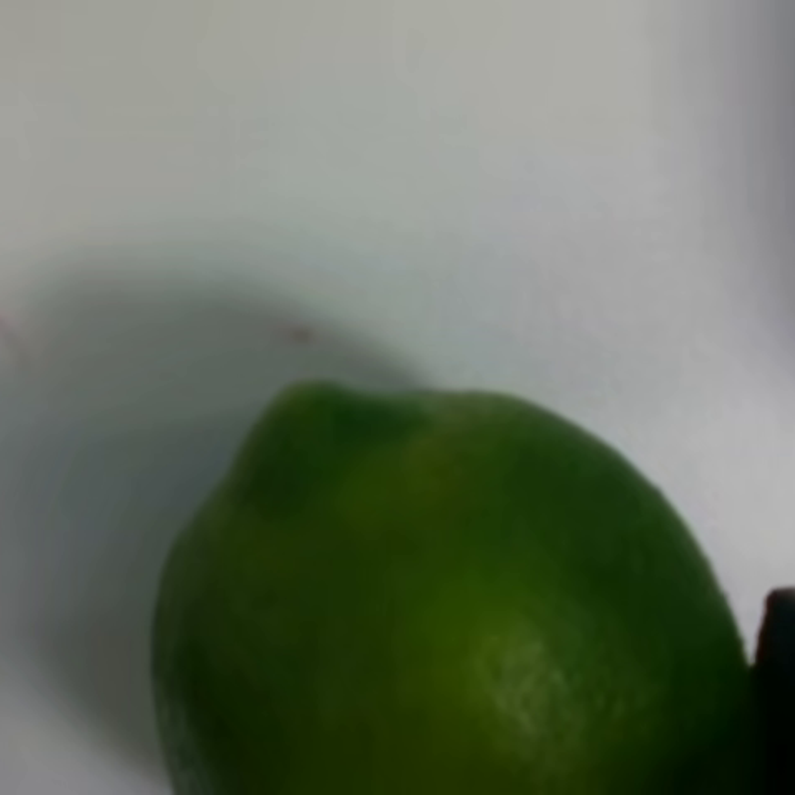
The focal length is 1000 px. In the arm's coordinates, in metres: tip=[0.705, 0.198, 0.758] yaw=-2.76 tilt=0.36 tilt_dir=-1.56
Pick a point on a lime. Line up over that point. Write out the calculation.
Lime: at (449, 603)
Where the gripper would land: (336, 648)
Offset right in the picture ~ 0.005 m
Offset up in the picture ~ 0.014 m
Picture right, in the arm's axes = (cos(yaw), sin(yaw)) = (cos(-2.76), sin(-2.76)) = (-0.928, -0.372)
Picture up, in the arm's axes = (-sin(yaw), cos(yaw)) = (0.372, -0.928)
Move = offset right * picture right + offset up * picture up = 0.005 * (-0.928, -0.372) + 0.014 * (0.372, -0.928) = (0.001, -0.015) m
Goal = tip + move = (0.705, 0.198) + (0.001, -0.015) = (0.706, 0.183) m
Distance to move = sqrt(0.001**2 + (-0.015)**2) = 0.015 m
Lined up before the move (within 0.02 m)? 0.015 < 0.02, so yes
